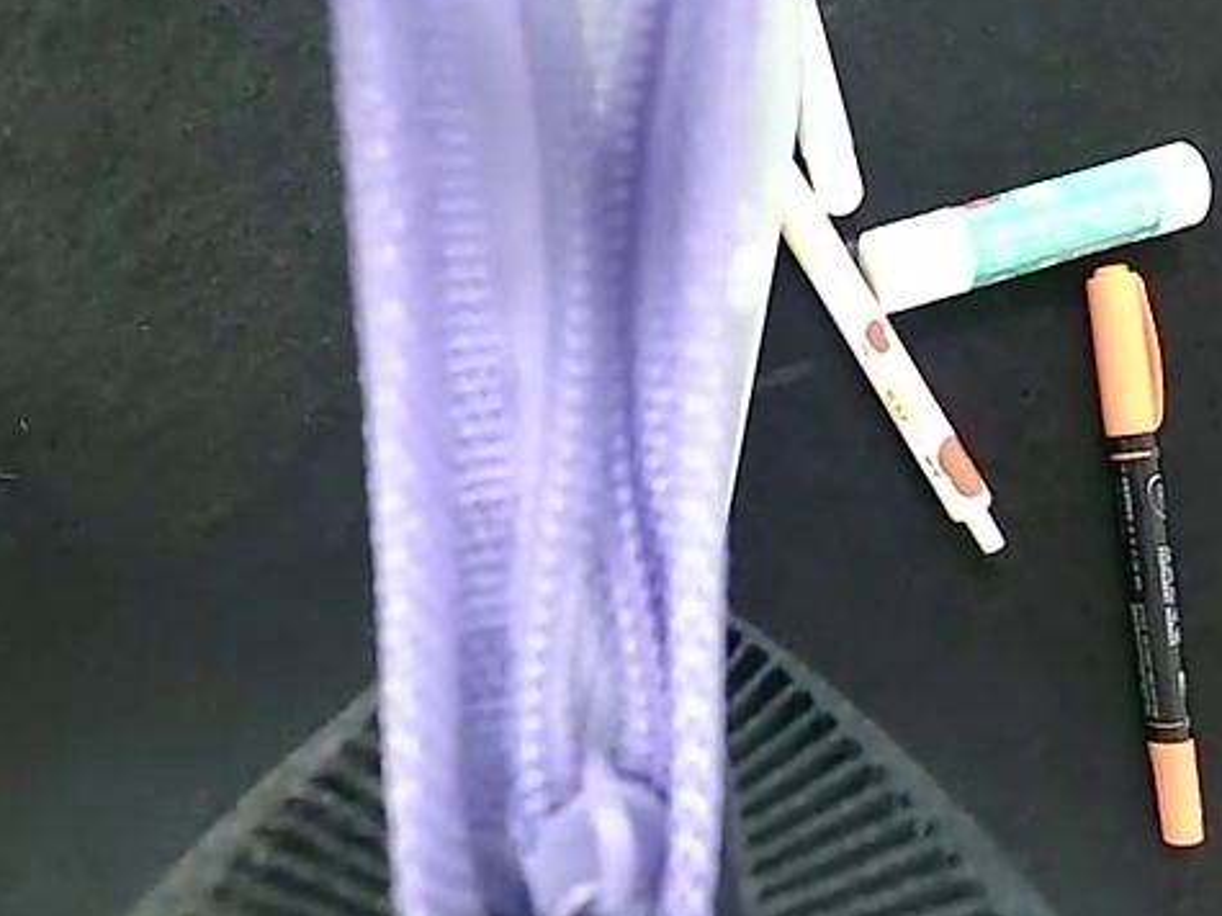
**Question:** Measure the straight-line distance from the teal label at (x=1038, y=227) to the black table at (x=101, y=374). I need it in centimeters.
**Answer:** 21.2 cm.

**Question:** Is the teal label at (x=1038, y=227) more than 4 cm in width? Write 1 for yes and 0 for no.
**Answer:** 0

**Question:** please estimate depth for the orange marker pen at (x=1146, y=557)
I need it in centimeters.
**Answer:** 27.8 cm.

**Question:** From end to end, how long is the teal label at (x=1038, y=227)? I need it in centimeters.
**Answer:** 4.6 cm.

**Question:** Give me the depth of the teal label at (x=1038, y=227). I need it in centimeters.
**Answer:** 26.6 cm.

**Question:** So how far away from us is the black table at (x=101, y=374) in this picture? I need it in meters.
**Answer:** 0.259 m.

